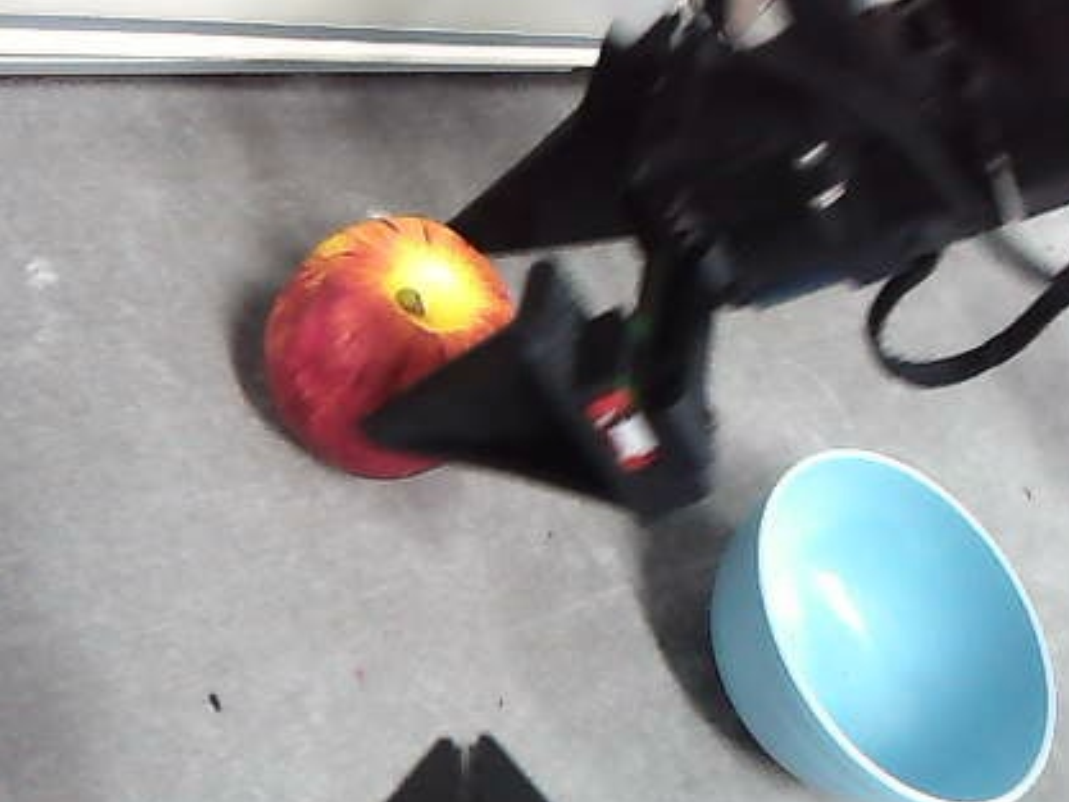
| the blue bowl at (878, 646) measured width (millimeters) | 116 |
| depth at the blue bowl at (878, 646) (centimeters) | 42.6 |
